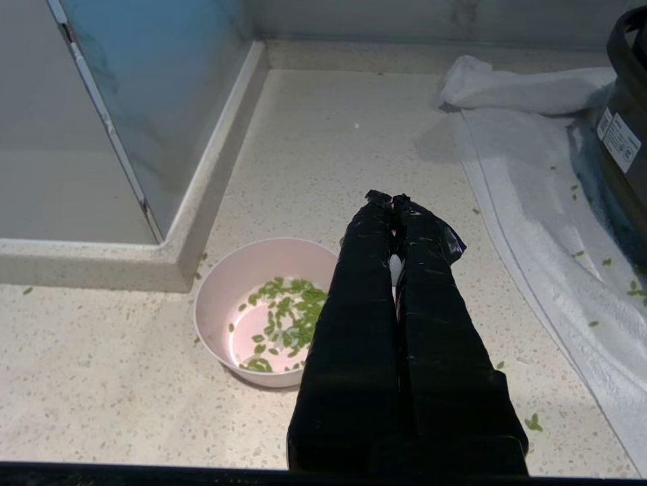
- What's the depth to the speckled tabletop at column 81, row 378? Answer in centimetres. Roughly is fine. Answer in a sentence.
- I'd estimate 33cm.
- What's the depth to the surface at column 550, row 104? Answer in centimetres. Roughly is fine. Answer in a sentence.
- I'd estimate 53cm.
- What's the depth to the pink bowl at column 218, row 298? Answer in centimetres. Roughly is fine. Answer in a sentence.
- I'd estimate 34cm.
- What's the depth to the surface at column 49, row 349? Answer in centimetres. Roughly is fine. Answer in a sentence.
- I'd estimate 34cm.
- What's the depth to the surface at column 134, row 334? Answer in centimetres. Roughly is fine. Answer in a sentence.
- I'd estimate 35cm.
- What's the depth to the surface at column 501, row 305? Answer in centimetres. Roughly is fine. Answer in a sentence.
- I'd estimate 36cm.
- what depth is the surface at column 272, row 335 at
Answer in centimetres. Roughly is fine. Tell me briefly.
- Close to 34cm.
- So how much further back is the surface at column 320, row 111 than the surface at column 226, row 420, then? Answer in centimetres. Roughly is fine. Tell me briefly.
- 27cm more distance.
